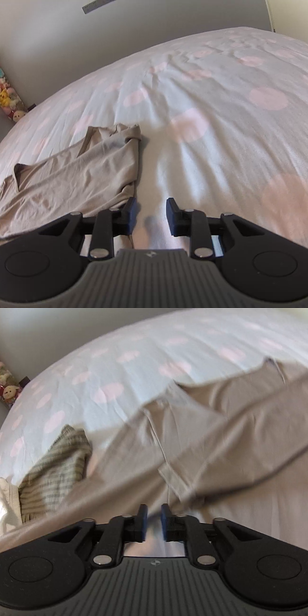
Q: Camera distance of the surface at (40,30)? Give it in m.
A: 1.188 meters.
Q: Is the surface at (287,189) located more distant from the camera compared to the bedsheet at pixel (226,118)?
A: No.
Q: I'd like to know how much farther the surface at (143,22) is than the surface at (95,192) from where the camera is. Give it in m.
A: 1.110 meters.
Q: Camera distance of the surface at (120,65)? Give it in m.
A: 0.743 meters.
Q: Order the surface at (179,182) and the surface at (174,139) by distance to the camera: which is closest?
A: The surface at (179,182).
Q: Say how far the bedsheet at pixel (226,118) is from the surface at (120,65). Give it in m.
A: 0.683 meters.
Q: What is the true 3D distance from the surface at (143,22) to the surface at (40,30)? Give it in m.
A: 1.065 meters.
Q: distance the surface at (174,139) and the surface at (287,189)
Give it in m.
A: 0.152 meters.
